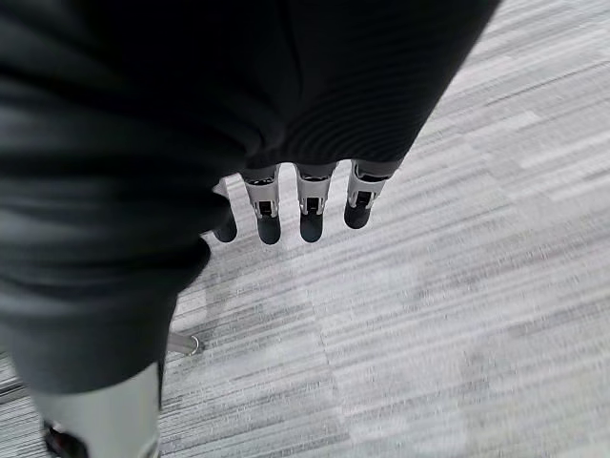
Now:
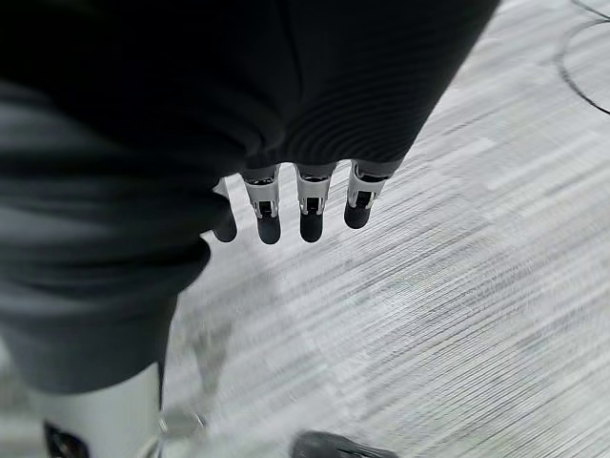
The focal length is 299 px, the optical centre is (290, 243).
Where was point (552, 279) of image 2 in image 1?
[568, 270]
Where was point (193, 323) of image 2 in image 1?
hidden
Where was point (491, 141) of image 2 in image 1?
[536, 116]
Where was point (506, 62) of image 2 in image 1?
[572, 30]
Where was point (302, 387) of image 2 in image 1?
[291, 333]
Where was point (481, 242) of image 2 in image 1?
[498, 222]
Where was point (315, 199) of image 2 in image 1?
on the gripper
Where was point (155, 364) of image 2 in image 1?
on the gripper
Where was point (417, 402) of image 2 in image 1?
[394, 365]
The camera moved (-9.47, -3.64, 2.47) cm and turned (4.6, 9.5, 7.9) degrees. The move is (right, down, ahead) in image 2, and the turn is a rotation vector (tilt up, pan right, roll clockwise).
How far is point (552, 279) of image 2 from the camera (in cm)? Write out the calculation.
Same point in image 1: (568, 270)
Lens distortion: small
Without the rotation = (568, 270) rotated by (-4.6, -9.5, -7.9) degrees = (491, 259)
Disparity in x = 491 - 552 = -61 px
Pixels from centre = 491 - 290 = 201 px
Depth = (focal length * move right - pixels from centre * move ahead) / disparity = (299 * (-9.47) - 201 * 2.47) / (-61) = (-2831.53 - 496.47) / (-61) = -3328 / (-61) = 54.6 cm
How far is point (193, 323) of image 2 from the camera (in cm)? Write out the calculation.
Same point in image 1: hidden, so can't triangulate
Estimated depth: about 66.4 cm
